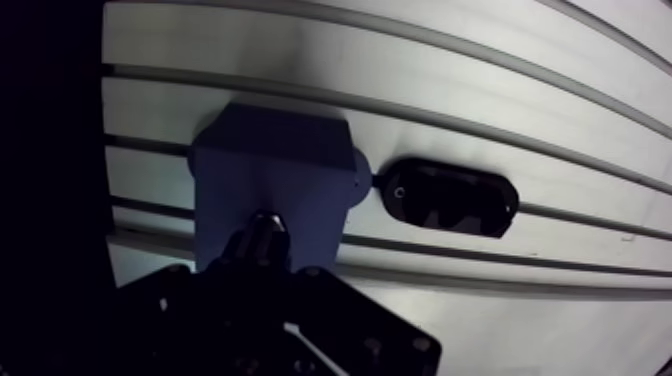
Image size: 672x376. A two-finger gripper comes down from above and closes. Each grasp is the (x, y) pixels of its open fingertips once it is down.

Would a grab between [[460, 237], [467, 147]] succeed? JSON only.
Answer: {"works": true}

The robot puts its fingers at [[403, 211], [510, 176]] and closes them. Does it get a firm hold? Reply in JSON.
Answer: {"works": false, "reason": "slips"}

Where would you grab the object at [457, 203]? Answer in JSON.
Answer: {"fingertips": [[456, 240], [459, 139]]}

